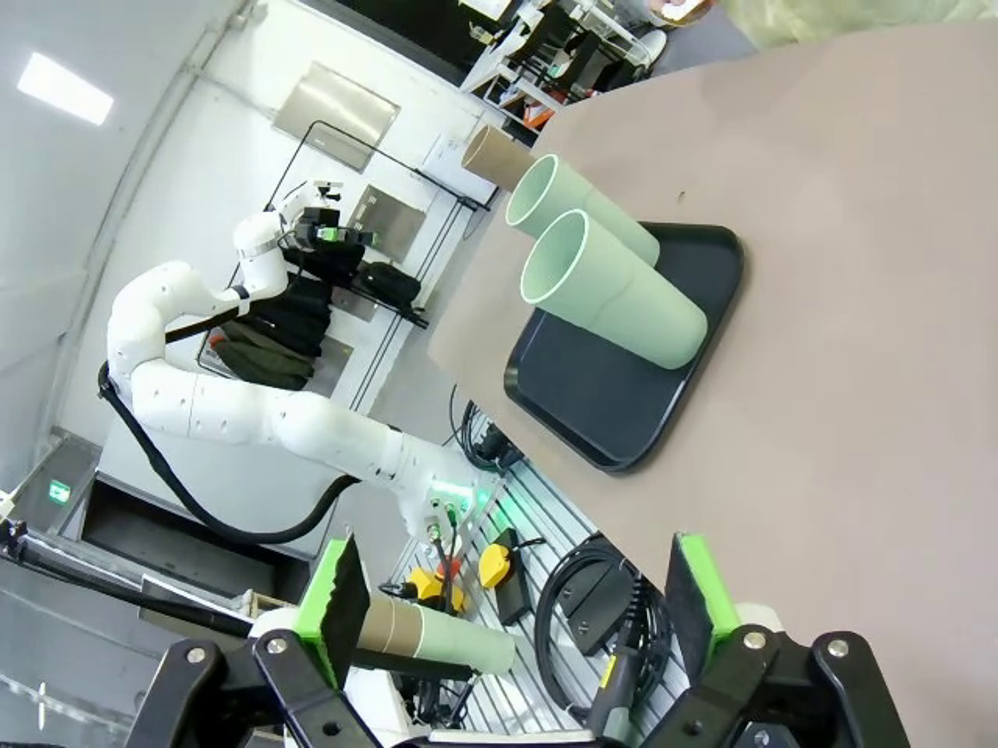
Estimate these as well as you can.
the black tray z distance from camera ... 57.8 centimetres
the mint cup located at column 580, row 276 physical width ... 7.1 centimetres
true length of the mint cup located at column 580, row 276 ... 17.2 centimetres
